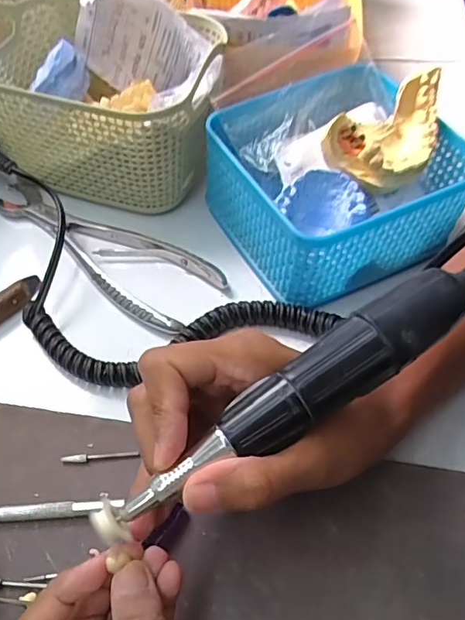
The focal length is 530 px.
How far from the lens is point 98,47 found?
1.455 ft

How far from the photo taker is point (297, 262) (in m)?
0.33

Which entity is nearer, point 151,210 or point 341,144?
point 341,144

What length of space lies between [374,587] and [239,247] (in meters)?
0.23

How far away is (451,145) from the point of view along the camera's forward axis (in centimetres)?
37.3

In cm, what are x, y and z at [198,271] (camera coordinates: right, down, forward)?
(-2.7, -2.0, 37.1)

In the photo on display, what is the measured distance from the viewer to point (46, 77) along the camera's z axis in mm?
399

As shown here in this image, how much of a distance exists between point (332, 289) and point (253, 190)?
0.256 ft

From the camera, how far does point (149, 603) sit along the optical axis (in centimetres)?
18.7

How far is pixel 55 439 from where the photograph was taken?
0.28 metres

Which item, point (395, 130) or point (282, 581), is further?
point (395, 130)

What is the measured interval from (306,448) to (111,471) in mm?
123

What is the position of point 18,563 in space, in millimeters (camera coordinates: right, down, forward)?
(-111, 132, 238)

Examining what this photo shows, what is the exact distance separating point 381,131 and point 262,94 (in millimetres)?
80

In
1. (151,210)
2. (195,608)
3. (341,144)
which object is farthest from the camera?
(151,210)

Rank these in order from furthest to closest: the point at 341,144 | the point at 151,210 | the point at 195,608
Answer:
1. the point at 151,210
2. the point at 341,144
3. the point at 195,608

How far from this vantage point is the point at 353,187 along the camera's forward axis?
360mm

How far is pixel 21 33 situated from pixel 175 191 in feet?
0.57

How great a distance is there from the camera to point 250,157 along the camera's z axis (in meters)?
0.38

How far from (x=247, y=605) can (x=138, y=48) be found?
39.4 centimetres

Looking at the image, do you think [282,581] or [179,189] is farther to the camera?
[179,189]

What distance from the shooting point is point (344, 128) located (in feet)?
1.19

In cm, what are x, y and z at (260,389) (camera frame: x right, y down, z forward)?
(1.0, 3.4, 21.0)
